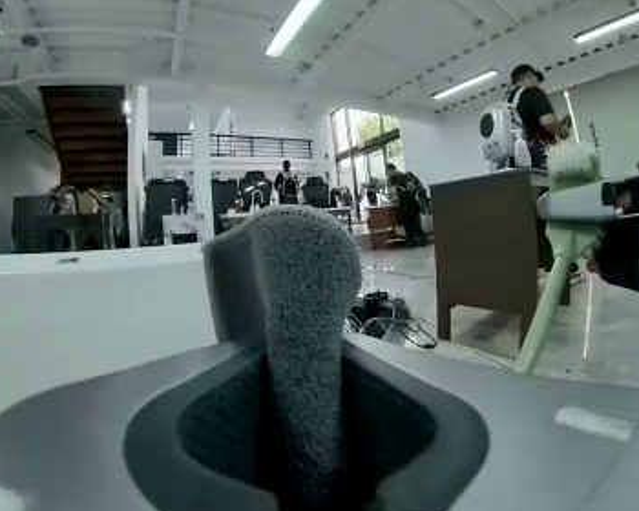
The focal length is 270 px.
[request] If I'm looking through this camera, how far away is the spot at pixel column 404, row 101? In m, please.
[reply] About 4.6 meters from the camera.
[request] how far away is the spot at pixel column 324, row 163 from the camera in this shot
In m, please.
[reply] It's 5.4 meters away.
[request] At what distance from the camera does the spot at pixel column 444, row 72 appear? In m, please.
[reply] Close to 3.6 meters.
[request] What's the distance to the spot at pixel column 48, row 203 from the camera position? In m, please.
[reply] Approximately 2.1 meters.
